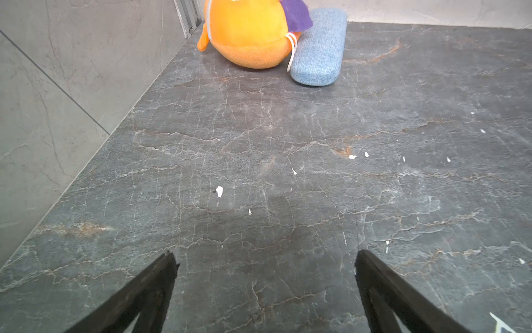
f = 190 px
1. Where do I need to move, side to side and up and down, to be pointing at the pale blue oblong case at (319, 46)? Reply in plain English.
6.5 cm to the right and 10.1 cm up to line up with the pale blue oblong case at (319, 46).
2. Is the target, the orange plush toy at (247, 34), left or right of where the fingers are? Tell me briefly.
Left, judging by the image.
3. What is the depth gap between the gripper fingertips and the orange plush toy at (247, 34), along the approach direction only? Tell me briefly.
17.0 cm in the pointing direction.
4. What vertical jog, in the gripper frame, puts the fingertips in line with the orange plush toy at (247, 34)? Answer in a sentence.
That's 10.9 cm up, gripper frame.
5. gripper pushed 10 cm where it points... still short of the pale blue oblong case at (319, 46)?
yes
